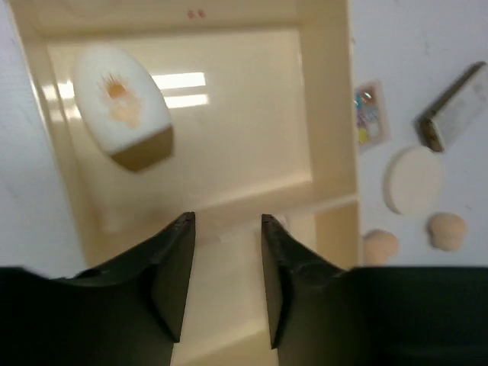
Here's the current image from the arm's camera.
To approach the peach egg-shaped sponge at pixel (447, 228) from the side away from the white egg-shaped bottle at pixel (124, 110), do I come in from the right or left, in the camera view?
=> right
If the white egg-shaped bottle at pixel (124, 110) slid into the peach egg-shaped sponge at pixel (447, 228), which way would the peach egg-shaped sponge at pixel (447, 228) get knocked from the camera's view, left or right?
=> right
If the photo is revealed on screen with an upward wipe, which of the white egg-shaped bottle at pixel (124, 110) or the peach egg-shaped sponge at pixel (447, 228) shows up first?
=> the peach egg-shaped sponge
